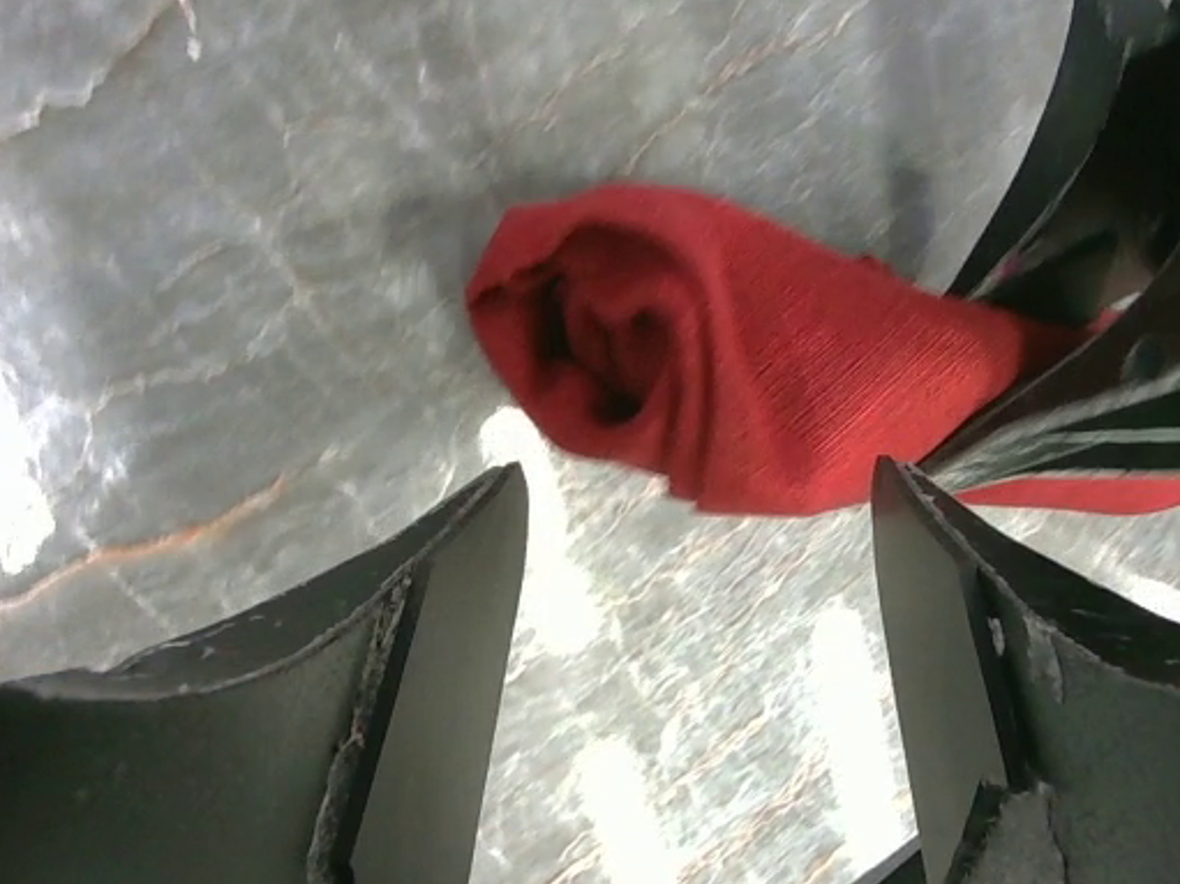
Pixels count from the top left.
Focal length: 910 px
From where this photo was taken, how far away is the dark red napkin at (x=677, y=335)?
16.7 cm.
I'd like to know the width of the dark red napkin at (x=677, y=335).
5.8 cm.
